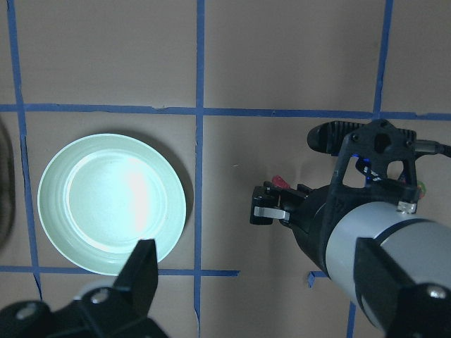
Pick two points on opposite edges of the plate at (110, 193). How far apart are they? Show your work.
Real size ≈ 19.2 cm
Edge pixels: (42, 224), (179, 181)
Size in pixels = √((179 - 42)² + (224 - 181)²) = 144 px
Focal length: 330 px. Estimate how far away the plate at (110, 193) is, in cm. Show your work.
Depth = focal length · real size / size in pixels = 330 · 19.2 / 144 = 44.0 cm
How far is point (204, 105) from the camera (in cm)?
43.6
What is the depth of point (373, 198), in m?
0.252
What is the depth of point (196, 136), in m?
0.445
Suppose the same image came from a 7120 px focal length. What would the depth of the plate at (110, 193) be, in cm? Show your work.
Depth = focal length · real size / size in pixels = 7120 · 19.2 / 144 = 949.3 cm
